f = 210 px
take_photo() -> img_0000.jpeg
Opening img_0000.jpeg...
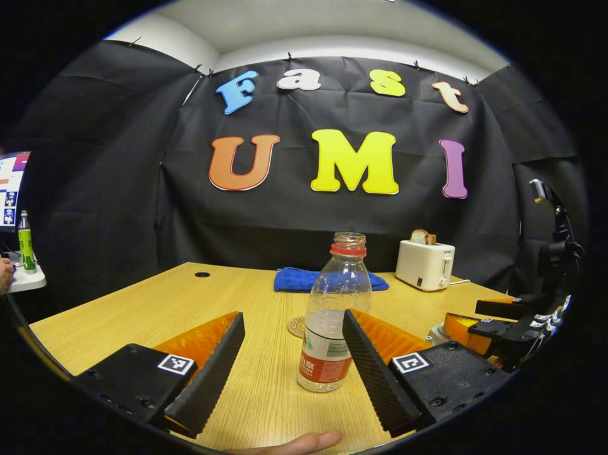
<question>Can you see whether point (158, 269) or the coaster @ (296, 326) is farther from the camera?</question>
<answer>point (158, 269)</answer>
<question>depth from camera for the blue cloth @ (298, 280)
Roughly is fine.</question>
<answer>roughly 558 millimetres</answer>
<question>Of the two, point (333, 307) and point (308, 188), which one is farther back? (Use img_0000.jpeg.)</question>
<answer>point (308, 188)</answer>
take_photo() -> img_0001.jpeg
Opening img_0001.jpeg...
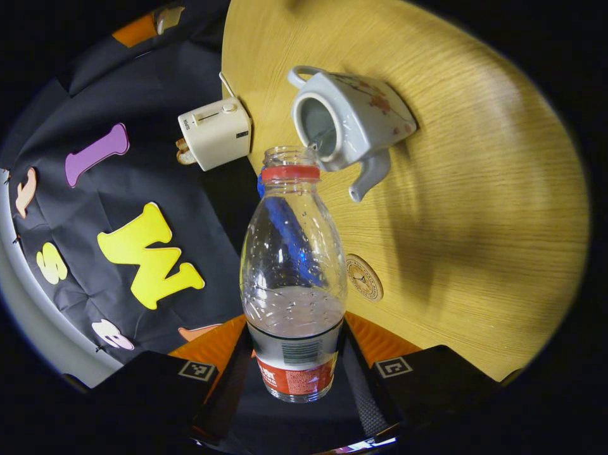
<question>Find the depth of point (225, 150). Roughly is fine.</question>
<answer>roughly 437 millimetres</answer>
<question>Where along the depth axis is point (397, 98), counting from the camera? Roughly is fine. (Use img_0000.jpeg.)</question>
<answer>roughly 722 millimetres</answer>
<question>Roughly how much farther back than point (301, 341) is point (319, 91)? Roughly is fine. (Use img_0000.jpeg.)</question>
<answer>roughly 435 millimetres</answer>
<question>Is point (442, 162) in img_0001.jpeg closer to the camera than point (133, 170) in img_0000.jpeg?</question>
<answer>yes</answer>
